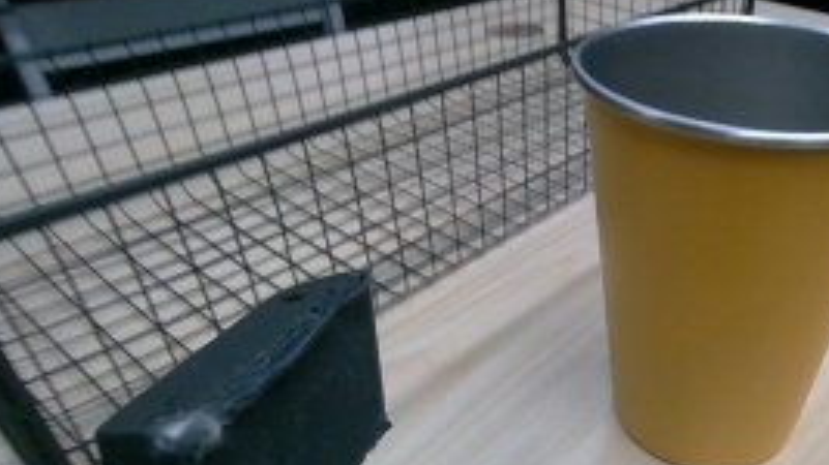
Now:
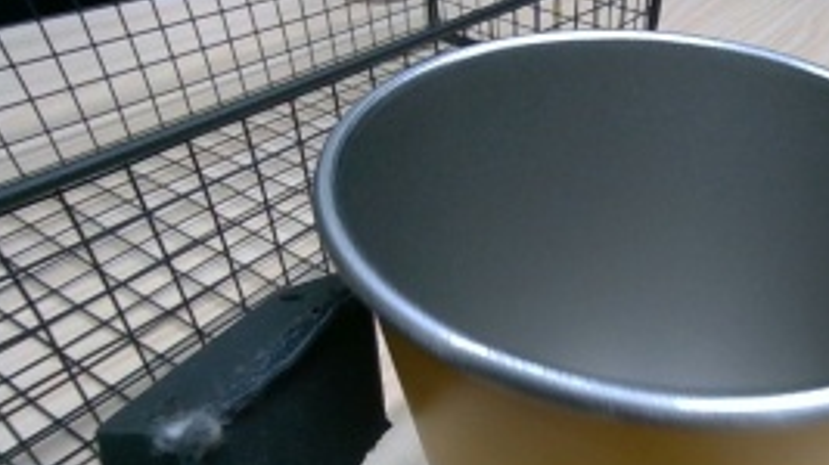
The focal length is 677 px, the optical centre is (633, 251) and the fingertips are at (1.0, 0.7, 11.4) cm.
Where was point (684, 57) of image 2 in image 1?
[754, 33]
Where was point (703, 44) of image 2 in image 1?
[774, 21]
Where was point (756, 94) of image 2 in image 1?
[807, 52]
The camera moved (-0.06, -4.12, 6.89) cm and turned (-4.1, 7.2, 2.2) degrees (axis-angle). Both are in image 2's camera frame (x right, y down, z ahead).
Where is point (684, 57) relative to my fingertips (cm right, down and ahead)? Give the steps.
Same point in image 1: (754, 33)
Lens distortion: small
Corrected for the turn = (754, 33) rotated by (4.1, -7.2, -2.2) degrees = (660, -21)
Disparity in y = -21 − 57 = -78 px
Pixels from centre = -21 − 251 = -272 px
Depth = (focal length × move down − pixels from centre × move ahead) ÷ disparity = (677 × (-4.12) − (-272) × 6.89) ÷ (-78) = (-2789.24 − (-1874.08)) ÷ (-78) = -915.16 ÷ (-78) = 11.7 cm
Right of the camera = (x − centre x) × depth ÷ focal length = (684 − 633) × 11.7 ÷ 677 = 0.9 cm
Down from the camera = (y − centre y) × depth ÷ focal length = (57 − 251) × 11.7 ÷ 677 = -3.4 cm
Offset = (right, down, depth) − fingertips = (0.9, -3.4, 11.7) − (1.0, 0.7, 11.4) = (-0.1, -4.1, 0.3) cm
If I closed now, would that point be between the fingertips? no
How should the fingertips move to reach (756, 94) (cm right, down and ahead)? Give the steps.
Same point in image 1: (807, 52)
Lens distortion: small
Corrected for the turn = (807, 52) rotated by (4.1, -7.2, -2.2) degrees = (713, -1)
Disparity in y = -1 − 94 = -95 px
Pixels from centre = -1 − 251 = -252 px
Depth = (focal length × move down − pixels from centre × move ahead) ÷ disparity = (677 × (-4.12) − (-252) × 6.89) ÷ (-95) = (-2789.24 − (-1736.28)) ÷ (-95) = -1052.96 ÷ (-95) = 11.1 cm
Right of the camera = (x − centre x) × depth ÷ focal length = (756 − 633) × 11.1 ÷ 677 = 2.0 cm
Down from the camera = (y − centre y) × depth ÷ focal length = (94 − 251) × 11.1 ÷ 677 = -2.6 cm
Offset = (right, down, depth) − fingertips = (2.0, -2.6, 11.1) − (1.0, 0.7, 11.4) = (1.0, -3.3, -0.3) cm
If I closed now, would that point be between the fingertips? no
